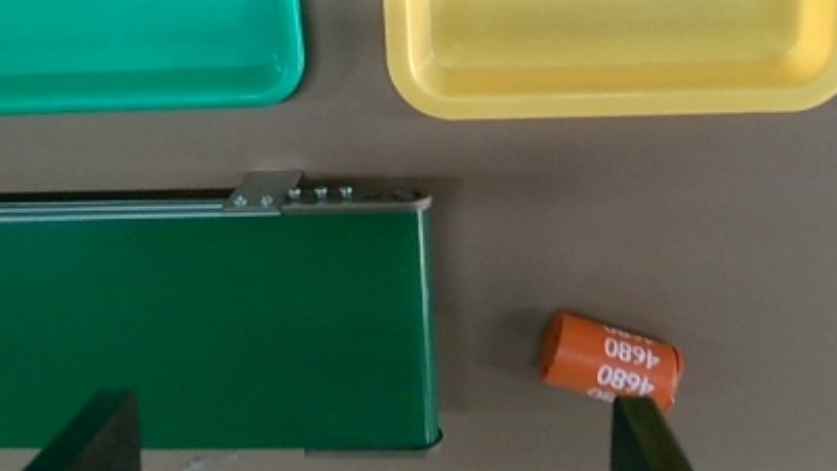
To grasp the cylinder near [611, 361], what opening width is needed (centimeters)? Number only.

4.4

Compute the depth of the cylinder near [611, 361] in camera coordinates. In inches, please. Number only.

19.3

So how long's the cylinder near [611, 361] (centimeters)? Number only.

8.5

